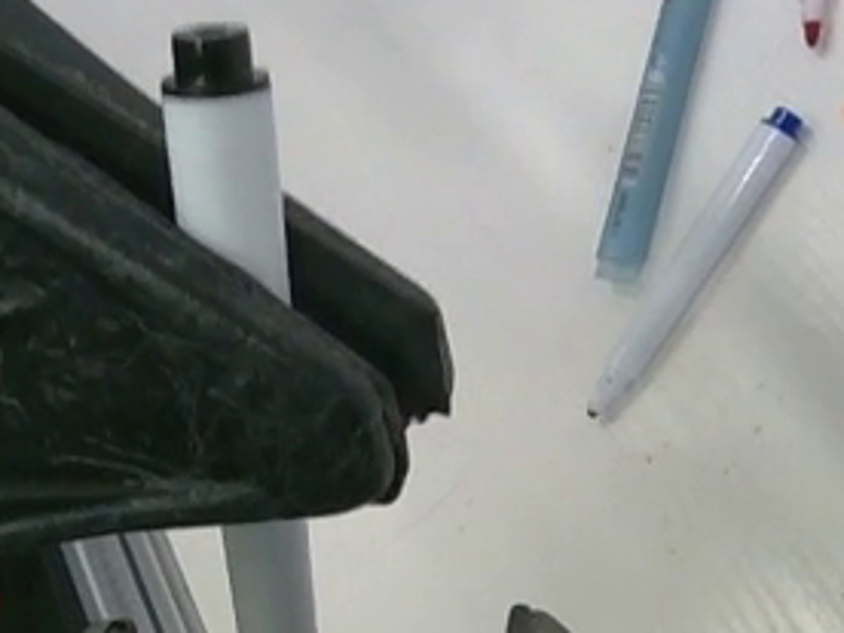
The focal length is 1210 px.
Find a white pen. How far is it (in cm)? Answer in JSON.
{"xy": [668, 304], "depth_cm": 29.4}
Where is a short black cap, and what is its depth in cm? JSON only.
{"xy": [212, 53], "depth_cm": 10.6}
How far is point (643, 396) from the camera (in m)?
0.300
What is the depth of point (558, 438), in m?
0.316
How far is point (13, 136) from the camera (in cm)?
11.0
